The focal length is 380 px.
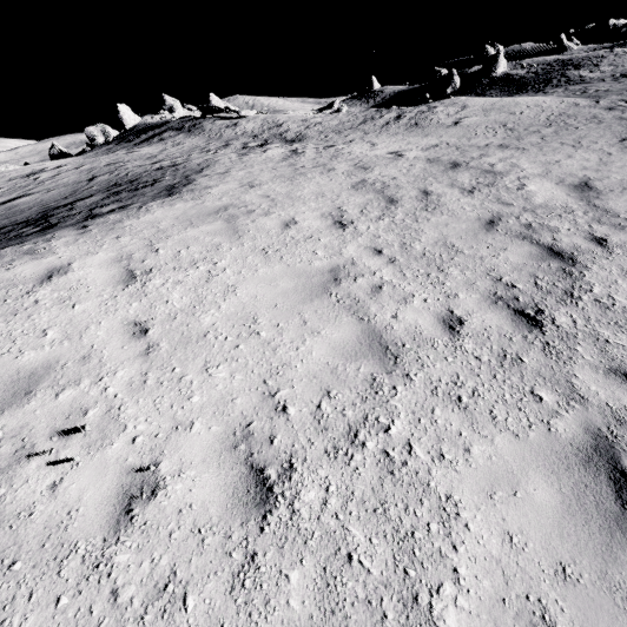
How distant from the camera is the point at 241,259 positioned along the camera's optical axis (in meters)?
6.59

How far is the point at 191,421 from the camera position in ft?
12.7

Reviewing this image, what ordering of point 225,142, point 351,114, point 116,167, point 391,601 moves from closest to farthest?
point 391,601 < point 116,167 < point 225,142 < point 351,114

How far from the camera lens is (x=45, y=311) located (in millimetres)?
5257

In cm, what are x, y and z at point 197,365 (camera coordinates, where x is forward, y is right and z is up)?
(452, -137, -63)

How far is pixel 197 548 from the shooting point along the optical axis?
113 inches

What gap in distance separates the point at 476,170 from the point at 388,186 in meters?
3.26

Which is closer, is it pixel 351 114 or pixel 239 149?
pixel 239 149

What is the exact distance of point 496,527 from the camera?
9.44 feet

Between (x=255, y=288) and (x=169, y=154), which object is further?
(x=169, y=154)

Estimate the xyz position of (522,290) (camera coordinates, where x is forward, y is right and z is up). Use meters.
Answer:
(5.62, 3.19, 0.34)

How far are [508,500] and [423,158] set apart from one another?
44.1 feet

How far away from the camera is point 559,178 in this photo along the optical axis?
33.8 feet

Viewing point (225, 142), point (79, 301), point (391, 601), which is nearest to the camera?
point (391, 601)

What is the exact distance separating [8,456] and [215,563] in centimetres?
229

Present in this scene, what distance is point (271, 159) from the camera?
1565 centimetres

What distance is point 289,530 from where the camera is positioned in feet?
9.66

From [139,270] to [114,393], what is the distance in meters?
2.58

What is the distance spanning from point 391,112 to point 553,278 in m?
25.0

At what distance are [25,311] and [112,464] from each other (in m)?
2.99

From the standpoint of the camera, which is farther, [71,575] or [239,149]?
[239,149]

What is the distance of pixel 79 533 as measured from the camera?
9.94 feet

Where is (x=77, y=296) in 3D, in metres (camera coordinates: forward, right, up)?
(5.57, -3.36, 0.23)
